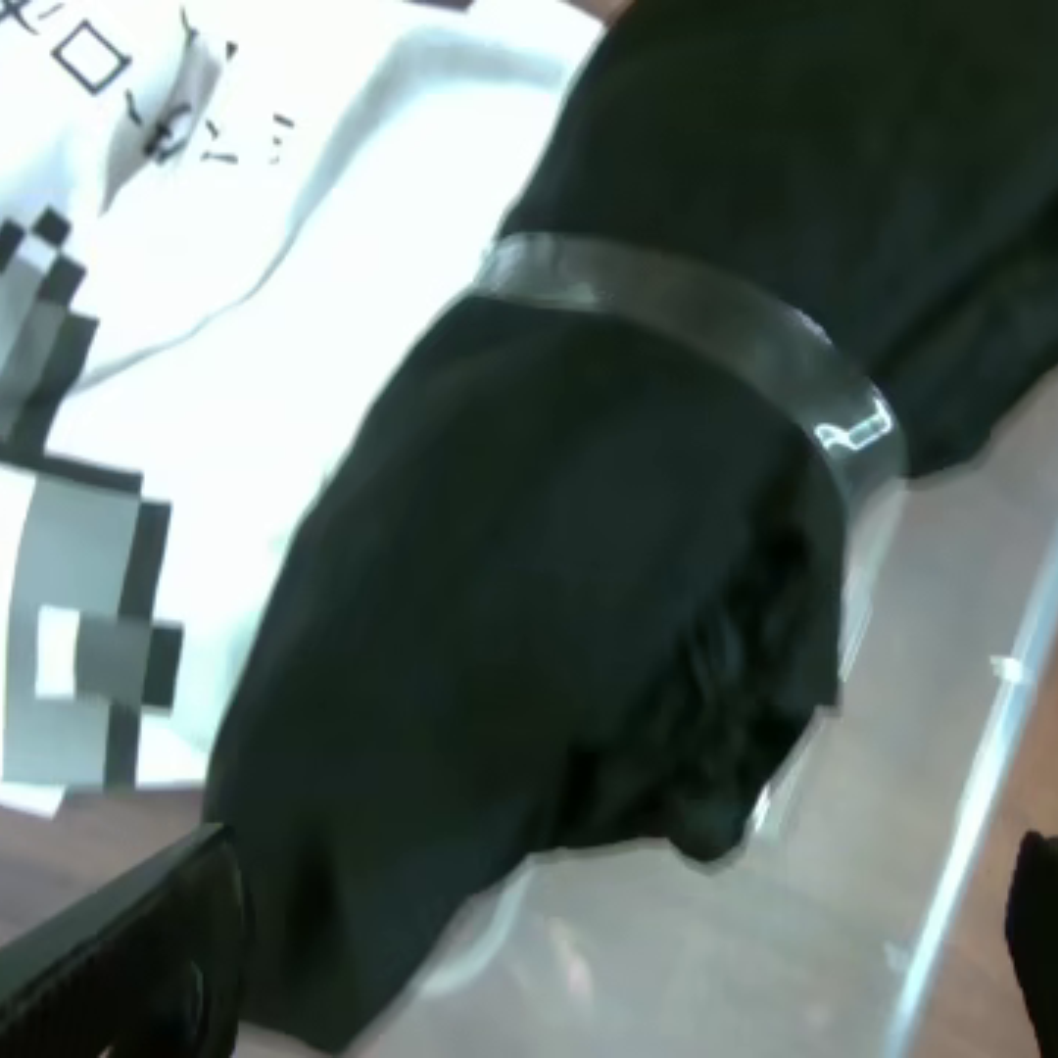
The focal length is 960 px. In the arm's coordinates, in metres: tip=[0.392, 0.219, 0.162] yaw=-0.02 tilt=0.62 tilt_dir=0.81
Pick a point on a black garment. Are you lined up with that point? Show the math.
Black garment: at (539, 677)
Where the gripper would land if it went straight down: (535, 789)
Gap right in the image: about 0.000 m
Gap up in the image: about 0.015 m
Image right, in the arm's axes = (cos(yaw), sin(yaw)) = (cos(-0.02), sin(-0.02)) = (1.000, -0.020)
Image up, in the arm's axes = (-sin(yaw), cos(yaw)) = (0.020, 1.000)
Move = gap right * image right + gap up * image up = 0.000 * (1.000, -0.020) + 0.015 * (0.020, 1.000) = (0.000, 0.015) m
Target = tip + move = (0.392, 0.219) + (0.000, 0.015) = (0.392, 0.234) m
Length of the move = sqrt(0.000^2 + 0.015^2) = 0.015 m
Lined up (within 0.02 m)? 0.015 < 0.02, so yes
